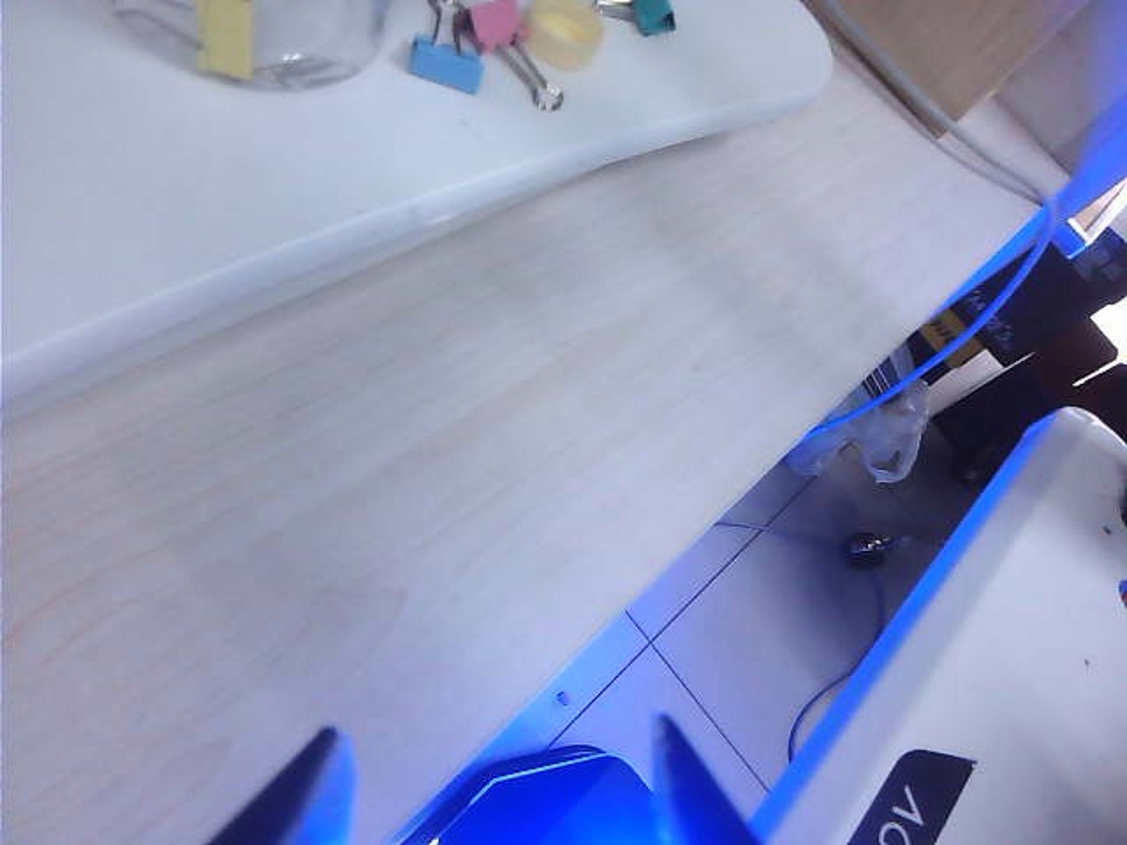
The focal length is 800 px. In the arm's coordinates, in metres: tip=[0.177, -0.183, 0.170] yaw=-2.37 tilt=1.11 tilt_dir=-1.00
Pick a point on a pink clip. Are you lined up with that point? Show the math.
Pink clip: pixel (490, 30)
Where the gripper would land, going straight down: below the picture
Error right in the picture ≈ 0.004 m
Error up in the picture ≈ 0.279 m
Picture right, in the arm's axes = (cos(yaw), sin(yaw)) = (cos(-2.37), sin(-2.37)) = (-0.717, -0.697)
Picture up, in the arm's axes = (-sin(yaw), cos(yaw)) = (0.697, -0.717)
Move = error right × picture right + error up × picture up = 0.004 × (-0.717, -0.697) + 0.279 × (0.697, -0.717) = (0.192, -0.203) m
Goal = tip + move = (0.177, -0.183) + (0.192, -0.203) = (0.369, -0.386) m
Length of the move = √(0.192² + (-0.203)²) = 0.279 m
Lined up (within 0.02 m)? 0.279 ≥ 0.02, so no
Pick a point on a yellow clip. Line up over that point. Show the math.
Yellow clip: pixel (220, 60)
Where the gripper would land, going straight down: below the picture
Error right in the picture ≈ -0.080 m
Error up in the picture ≈ 0.213 m
Picture right, in the arm's axes = (cos(yaw), sin(yaw)) = (cos(-2.37), sin(-2.37)) = (-0.717, -0.697)
Picture up, in the arm's axes = (-sin(yaw), cos(yaw)) = (0.697, -0.717)
Move = error right × picture right + error up × picture up = -0.080 × (-0.717, -0.697) + 0.213 × (0.697, -0.717) = (0.206, -0.097) m
Goal = tip + move = (0.177, -0.183) + (0.206, -0.097) = (0.383, -0.280) m
Length of the move = √(0.206² + (-0.097)²) = 0.228 m
Lined up before moving (within 0.02 m)? 0.228 ≥ 0.02, so no
